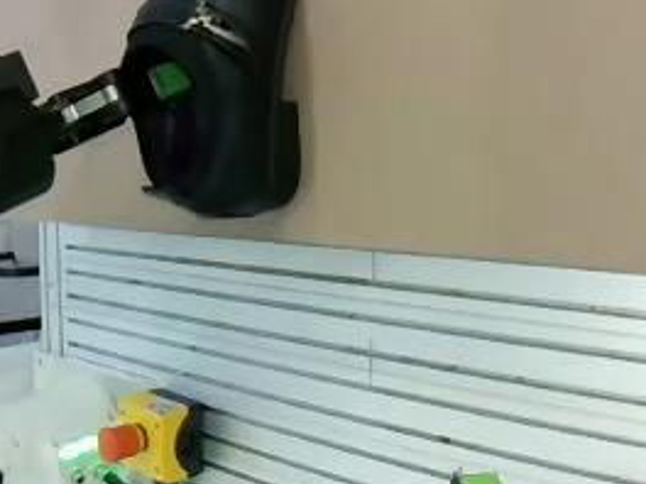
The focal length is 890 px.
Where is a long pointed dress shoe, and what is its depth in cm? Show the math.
Position in the image: (209, 37)
Edges: (135, 26), (289, 24)
Span in the image = √((289 − 135)² + (26 − 24)²) = 154 px
Physical span ≈ 9.9 cm
Distance = focal length × physical span / span in the image = 890 × 9.9 / 154 = 57.2 cm
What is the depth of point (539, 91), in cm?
45.7
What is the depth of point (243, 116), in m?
0.551
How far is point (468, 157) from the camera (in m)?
0.497
